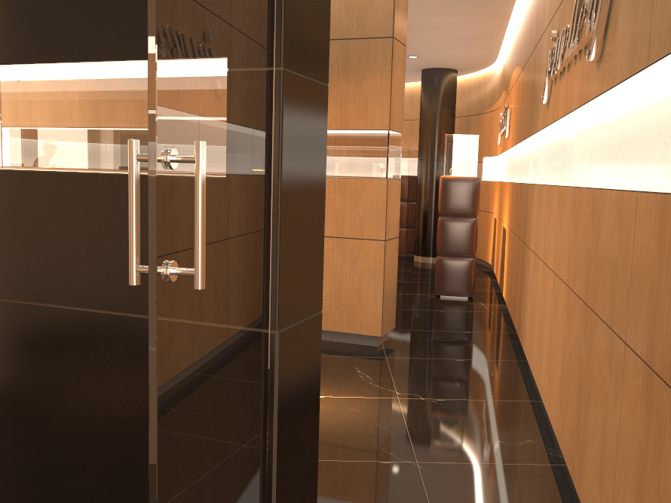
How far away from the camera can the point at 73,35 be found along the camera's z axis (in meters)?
2.46

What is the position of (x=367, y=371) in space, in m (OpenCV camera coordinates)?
(0.24, 0.91, 5.05)

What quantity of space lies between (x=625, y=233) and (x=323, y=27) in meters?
1.31

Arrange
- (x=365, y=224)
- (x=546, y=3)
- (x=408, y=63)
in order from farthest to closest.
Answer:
(x=408, y=63), (x=365, y=224), (x=546, y=3)

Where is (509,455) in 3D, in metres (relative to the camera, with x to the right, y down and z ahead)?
(0.94, 1.10, 3.58)

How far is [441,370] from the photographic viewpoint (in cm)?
512

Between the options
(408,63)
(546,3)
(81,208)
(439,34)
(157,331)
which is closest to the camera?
(157,331)

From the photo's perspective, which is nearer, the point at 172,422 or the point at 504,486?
the point at 172,422

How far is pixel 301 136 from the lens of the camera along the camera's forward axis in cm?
235

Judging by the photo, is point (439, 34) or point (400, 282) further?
point (400, 282)

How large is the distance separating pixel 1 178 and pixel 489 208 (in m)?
9.23

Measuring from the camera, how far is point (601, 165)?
279cm

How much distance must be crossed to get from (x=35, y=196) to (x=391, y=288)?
3715 millimetres

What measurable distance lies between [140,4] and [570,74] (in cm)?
241

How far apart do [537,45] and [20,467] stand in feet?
15.7

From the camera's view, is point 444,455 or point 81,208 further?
point 444,455

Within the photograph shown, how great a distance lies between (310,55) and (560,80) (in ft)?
7.46

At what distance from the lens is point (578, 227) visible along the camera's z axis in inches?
127

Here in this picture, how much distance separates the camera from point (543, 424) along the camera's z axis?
4045mm

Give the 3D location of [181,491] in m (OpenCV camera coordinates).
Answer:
(-0.36, 0.57, 1.58)

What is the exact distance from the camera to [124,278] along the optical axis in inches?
97.7

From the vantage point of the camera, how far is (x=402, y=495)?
122 inches

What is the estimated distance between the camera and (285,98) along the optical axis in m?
2.20
